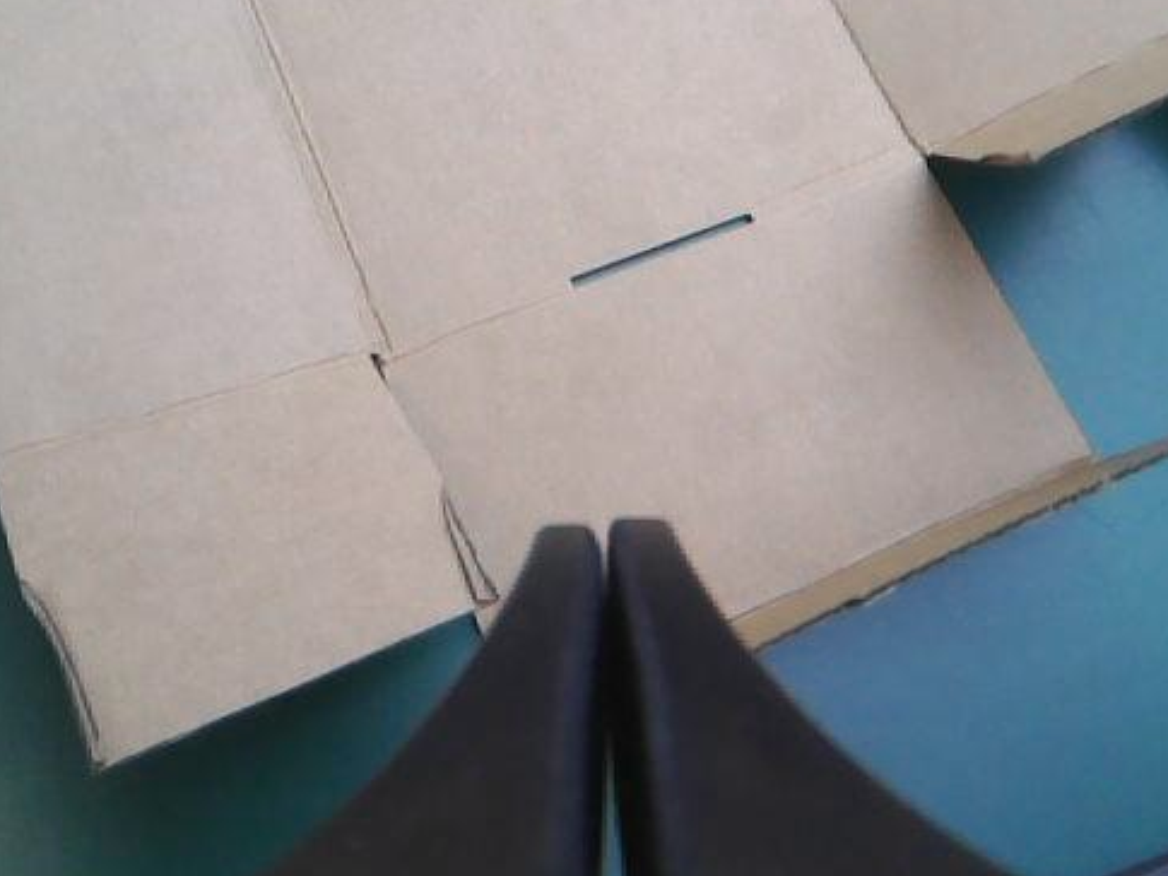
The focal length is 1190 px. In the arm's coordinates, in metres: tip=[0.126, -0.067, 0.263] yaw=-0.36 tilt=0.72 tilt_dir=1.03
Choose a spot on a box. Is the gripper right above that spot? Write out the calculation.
Box: at (531, 46)
Spot straight below the gripper: (486, 681)
Error right in the image ≈ 0.012 m
Error up in the image ≈ 0.178 m
Image right, in the arm's axes = (cos(yaw), sin(yaw)) = (cos(-0.36), sin(-0.36)) = (0.936, -0.352)
Image up, in the arm's axes = (-sin(yaw), cos(yaw)) = (0.352, 0.936)
Move = error right × image right + error up × image up = 0.012 × (0.936, -0.352) + 0.178 × (0.352, 0.936) = (0.074, 0.162) m
New position = tip + move = (0.126, -0.067) + (0.074, 0.162) = (0.200, 0.095) m
Length of the move = √(0.074² + 0.162²) = 0.178 m
Lined up (within 0.02 m)? 0.178 ≥ 0.02, so no
